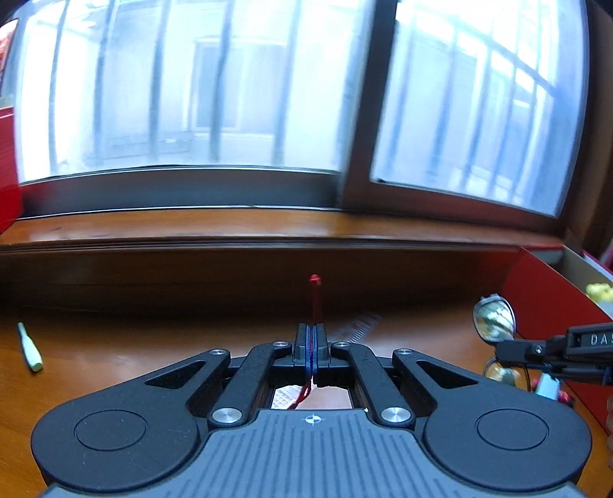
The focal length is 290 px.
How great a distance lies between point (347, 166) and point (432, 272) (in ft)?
0.657

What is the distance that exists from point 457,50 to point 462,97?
0.387 feet

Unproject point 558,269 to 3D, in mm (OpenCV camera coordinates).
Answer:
(543, 18, 466)

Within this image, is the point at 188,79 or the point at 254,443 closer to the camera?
the point at 254,443

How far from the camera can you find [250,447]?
48 millimetres

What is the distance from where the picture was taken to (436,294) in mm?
430

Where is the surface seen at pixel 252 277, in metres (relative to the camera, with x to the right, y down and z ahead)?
(-0.070, 0.019, 0.329)

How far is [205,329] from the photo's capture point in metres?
0.308

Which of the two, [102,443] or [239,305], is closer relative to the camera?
[102,443]

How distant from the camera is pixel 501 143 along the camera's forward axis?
0.614 meters

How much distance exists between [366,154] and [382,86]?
0.109 meters

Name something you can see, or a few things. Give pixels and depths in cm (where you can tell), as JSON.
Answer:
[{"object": "wooden tabletop", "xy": [112, 379]}, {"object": "red open box", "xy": [544, 291], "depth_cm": 33.0}, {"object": "wooden windowsill", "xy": [229, 226], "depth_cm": 33.1}]

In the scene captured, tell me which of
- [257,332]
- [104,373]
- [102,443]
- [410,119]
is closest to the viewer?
[102,443]

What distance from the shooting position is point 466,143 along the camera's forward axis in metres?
0.591

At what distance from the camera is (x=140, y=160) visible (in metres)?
0.436

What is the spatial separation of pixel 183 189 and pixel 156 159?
0.436ft

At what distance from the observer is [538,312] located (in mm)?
338

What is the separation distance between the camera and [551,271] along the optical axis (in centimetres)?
31.7
